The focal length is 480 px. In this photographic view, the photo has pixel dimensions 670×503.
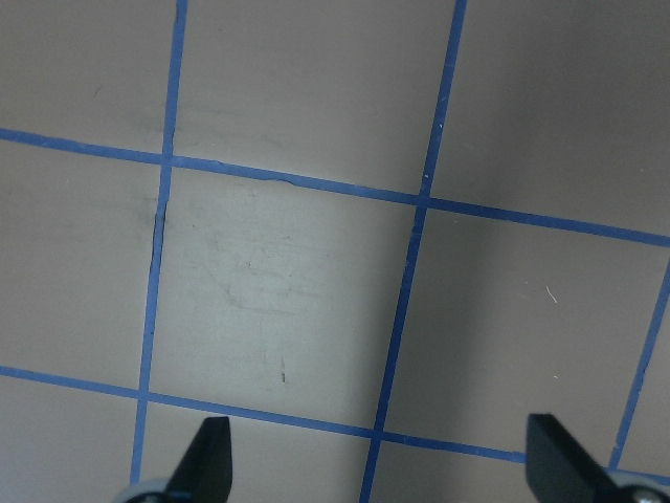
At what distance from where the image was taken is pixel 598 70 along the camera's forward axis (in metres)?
0.425

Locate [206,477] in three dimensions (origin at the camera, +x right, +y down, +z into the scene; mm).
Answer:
(-33, 56, 120)

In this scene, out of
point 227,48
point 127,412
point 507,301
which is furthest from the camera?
point 127,412

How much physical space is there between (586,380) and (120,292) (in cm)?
46.4

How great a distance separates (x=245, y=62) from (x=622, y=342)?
441 mm

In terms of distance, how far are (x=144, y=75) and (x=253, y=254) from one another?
0.188 metres

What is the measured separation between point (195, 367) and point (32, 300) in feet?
0.567

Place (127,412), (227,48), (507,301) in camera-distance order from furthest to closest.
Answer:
(127,412) → (507,301) → (227,48)

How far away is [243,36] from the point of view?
429 mm

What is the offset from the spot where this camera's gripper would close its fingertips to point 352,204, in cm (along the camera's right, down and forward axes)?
(0.0, -10.1, 29.1)

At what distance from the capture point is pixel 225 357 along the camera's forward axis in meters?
0.482

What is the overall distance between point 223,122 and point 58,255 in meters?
0.208

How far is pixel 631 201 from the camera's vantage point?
1.454ft

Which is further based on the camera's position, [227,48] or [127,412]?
[127,412]

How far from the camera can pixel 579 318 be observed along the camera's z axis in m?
0.464

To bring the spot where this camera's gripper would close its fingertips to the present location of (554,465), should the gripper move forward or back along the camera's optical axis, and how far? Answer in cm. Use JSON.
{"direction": "back", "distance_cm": 3.4}

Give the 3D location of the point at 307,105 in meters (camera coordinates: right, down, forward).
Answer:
(-0.029, -0.131, 0.437)

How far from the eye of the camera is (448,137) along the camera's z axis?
43.9cm

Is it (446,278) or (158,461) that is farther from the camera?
(158,461)

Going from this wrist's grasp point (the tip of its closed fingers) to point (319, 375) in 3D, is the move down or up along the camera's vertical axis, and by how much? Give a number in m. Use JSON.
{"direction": "down", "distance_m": 0.066}

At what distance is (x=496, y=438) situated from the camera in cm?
48.8

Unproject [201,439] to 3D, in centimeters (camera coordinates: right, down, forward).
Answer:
(-3.7, 5.1, 13.0)

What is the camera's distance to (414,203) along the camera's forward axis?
1.476 feet

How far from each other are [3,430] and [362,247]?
1.383 ft

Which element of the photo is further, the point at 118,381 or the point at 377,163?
the point at 118,381

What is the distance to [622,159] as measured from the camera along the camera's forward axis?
1.434 feet

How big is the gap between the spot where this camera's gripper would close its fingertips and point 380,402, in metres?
0.339
